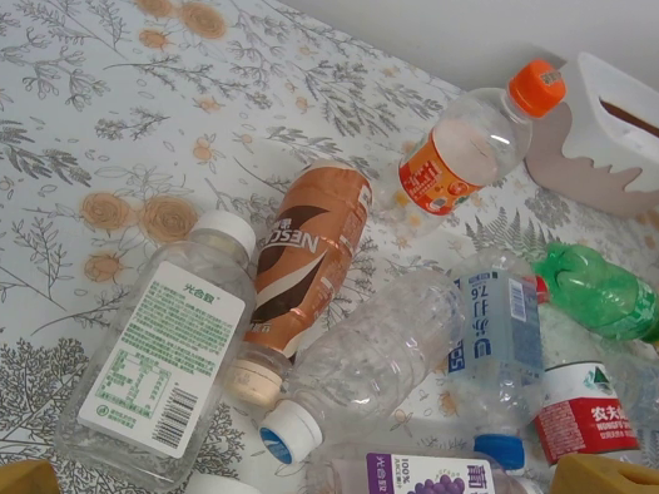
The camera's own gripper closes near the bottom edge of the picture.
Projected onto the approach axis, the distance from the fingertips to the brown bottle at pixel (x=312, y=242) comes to twenty-two centimetres.
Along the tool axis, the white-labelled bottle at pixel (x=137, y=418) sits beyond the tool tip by twelve centimetres.
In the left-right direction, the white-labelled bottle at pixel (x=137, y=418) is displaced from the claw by eight centimetres to the left.
